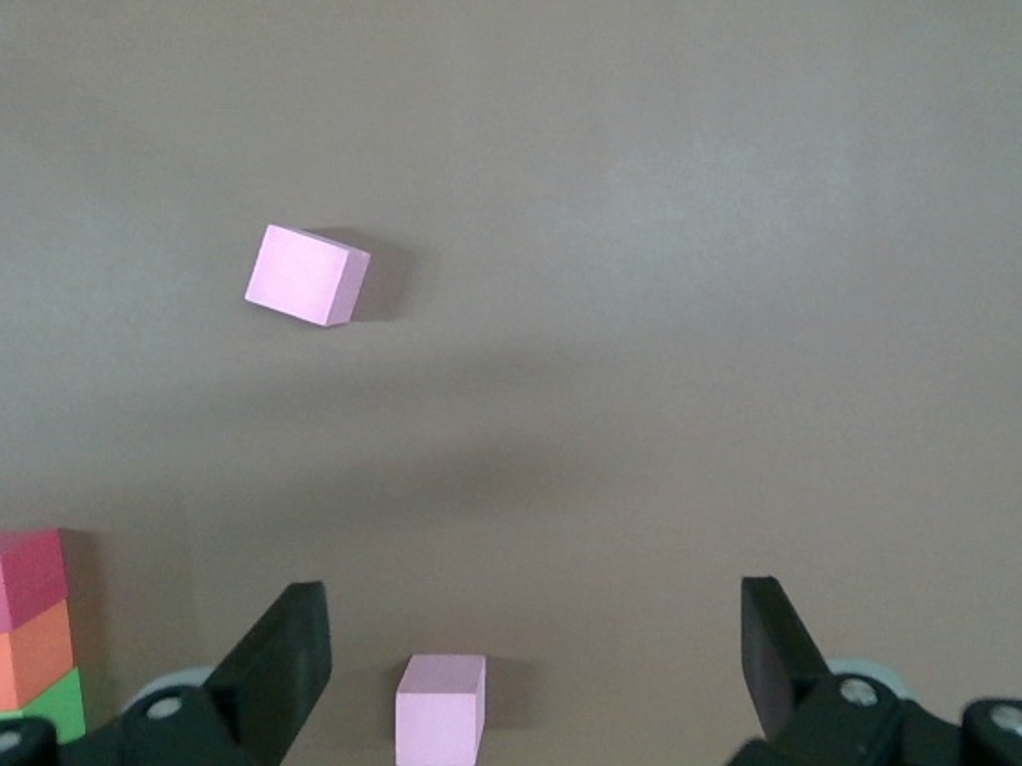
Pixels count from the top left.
the pink cube at 307,274 grasp width	3.0 in
